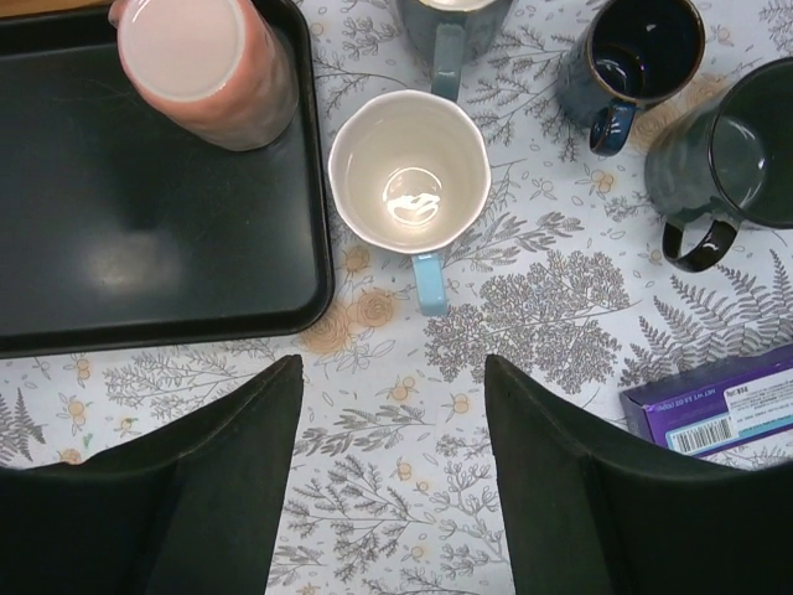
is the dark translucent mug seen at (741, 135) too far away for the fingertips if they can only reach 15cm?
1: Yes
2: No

1

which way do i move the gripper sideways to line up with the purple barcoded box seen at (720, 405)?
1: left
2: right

2

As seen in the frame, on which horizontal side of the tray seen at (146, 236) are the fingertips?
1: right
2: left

1

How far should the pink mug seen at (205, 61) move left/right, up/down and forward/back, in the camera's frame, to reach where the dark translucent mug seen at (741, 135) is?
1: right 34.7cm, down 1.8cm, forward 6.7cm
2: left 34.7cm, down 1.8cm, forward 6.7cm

1

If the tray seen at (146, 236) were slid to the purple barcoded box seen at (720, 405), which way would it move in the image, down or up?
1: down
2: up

1

